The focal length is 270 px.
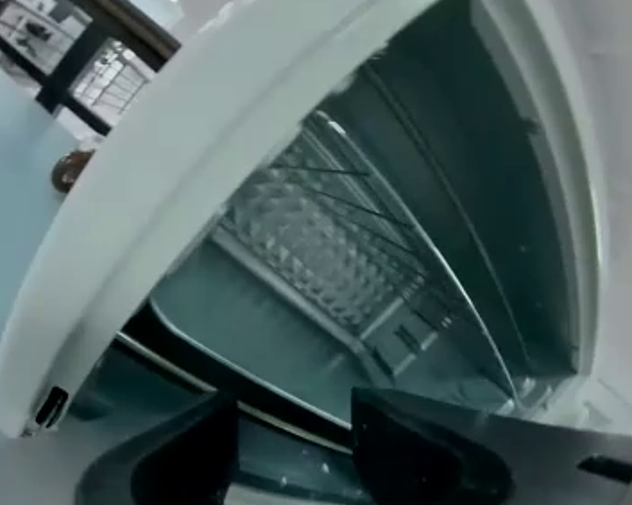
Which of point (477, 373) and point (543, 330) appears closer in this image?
point (543, 330)

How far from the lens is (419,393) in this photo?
0.981ft

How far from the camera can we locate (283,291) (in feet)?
1.134

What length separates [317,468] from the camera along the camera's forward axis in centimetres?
17.9

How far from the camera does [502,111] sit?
90 mm

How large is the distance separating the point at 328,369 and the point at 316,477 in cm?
21.3

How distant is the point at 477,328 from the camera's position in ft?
0.985

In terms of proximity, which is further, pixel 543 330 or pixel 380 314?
pixel 380 314

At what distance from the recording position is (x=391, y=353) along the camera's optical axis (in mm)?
366

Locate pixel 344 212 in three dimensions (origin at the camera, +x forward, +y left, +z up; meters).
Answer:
(0.337, -0.036, 0.051)

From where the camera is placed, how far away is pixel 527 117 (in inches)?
3.29

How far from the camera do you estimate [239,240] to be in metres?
0.310

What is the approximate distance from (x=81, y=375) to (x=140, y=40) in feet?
2.056

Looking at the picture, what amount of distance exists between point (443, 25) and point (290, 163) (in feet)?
0.759

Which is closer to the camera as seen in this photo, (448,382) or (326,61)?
(326,61)

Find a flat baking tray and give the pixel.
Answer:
(251, 312)

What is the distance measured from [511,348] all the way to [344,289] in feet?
0.718

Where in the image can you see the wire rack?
(357, 187)

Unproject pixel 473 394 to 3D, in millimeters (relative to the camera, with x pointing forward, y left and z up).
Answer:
(253, -173, -153)
